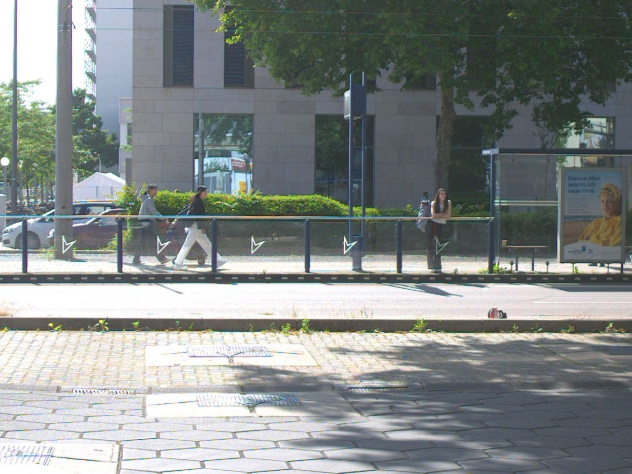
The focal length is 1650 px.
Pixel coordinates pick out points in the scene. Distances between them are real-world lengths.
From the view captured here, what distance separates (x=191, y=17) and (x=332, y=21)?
16.0 meters

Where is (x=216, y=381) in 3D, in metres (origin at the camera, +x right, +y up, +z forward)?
(-0.85, -1.22, 14.05)

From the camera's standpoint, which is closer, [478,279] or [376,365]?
[376,365]

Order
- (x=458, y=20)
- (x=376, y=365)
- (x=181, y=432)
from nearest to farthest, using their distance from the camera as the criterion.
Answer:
(x=181, y=432), (x=376, y=365), (x=458, y=20)

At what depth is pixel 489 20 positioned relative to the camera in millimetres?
54963

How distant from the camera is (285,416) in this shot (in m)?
12.0

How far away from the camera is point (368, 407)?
499 inches

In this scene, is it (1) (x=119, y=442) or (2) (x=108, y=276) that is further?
(2) (x=108, y=276)

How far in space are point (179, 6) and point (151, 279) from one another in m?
38.3

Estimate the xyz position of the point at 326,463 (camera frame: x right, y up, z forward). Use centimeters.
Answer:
(6, -133, 984)

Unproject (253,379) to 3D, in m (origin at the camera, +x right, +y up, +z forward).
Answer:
(-0.54, -1.22, 14.30)

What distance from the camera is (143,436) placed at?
10927 millimetres

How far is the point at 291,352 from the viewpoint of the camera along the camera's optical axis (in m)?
15.8

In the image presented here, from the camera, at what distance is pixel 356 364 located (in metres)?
15.2

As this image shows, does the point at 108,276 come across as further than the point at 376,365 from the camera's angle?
Yes

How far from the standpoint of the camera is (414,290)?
29.7 metres

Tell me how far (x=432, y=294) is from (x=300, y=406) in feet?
54.3

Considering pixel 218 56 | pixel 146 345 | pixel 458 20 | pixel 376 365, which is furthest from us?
pixel 218 56

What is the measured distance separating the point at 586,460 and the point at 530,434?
106 cm

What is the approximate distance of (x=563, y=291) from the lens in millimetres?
29855

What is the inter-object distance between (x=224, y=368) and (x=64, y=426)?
142 inches

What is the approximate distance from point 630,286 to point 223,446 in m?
21.6

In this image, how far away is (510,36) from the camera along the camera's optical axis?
54269mm
